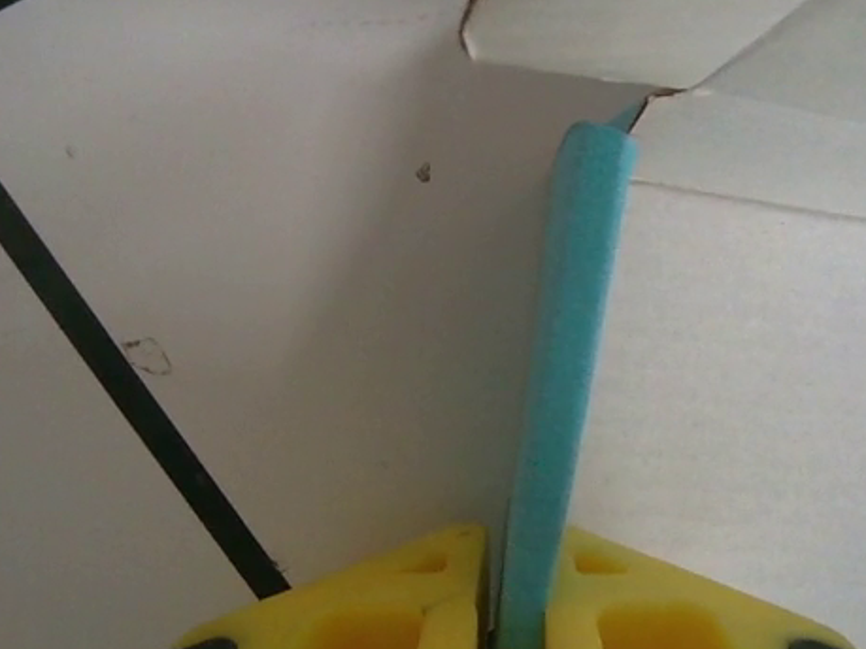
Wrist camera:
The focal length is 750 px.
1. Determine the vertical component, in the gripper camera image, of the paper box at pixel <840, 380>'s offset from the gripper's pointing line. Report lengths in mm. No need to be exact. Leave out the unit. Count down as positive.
-12
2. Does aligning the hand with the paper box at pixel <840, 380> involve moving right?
yes
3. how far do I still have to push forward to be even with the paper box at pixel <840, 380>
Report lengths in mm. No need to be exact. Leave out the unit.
23
